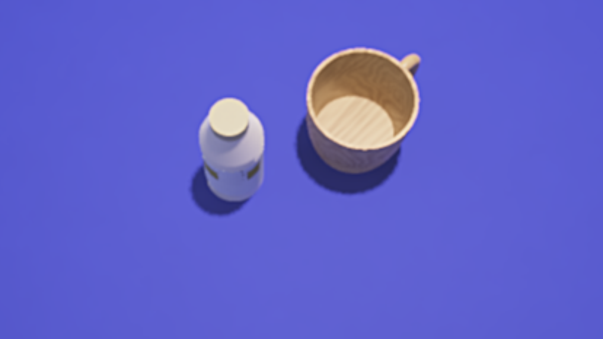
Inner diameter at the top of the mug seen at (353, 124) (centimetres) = 8.6
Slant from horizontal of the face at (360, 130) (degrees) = 0
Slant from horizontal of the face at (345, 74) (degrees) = 85
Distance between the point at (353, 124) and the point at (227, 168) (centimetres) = 15.2
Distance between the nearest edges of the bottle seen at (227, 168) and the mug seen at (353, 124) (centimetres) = 4.3
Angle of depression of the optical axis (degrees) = 70
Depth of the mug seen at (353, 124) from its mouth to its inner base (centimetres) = 7.4
